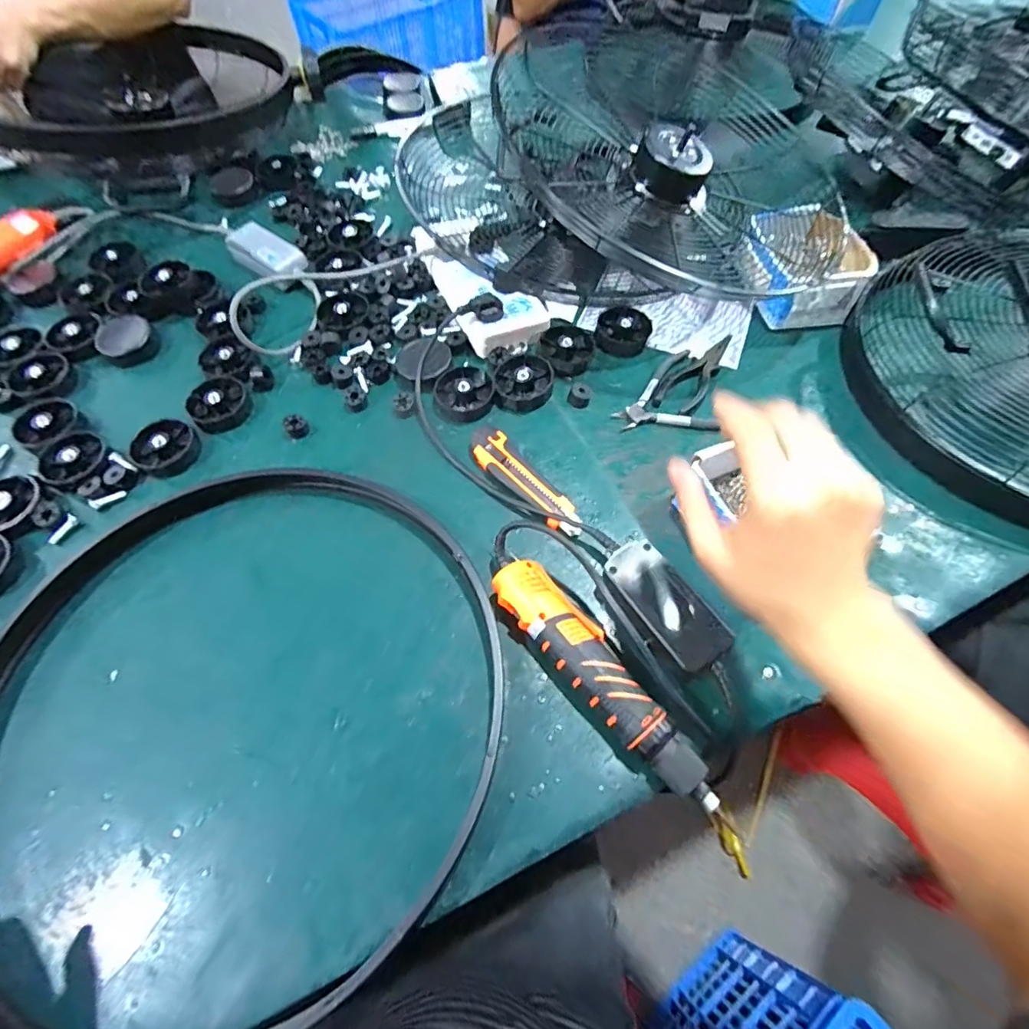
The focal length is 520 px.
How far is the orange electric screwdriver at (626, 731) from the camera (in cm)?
42.5
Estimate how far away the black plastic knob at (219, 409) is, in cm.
61.3
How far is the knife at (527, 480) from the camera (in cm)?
54.1
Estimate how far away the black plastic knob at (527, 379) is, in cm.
60.4
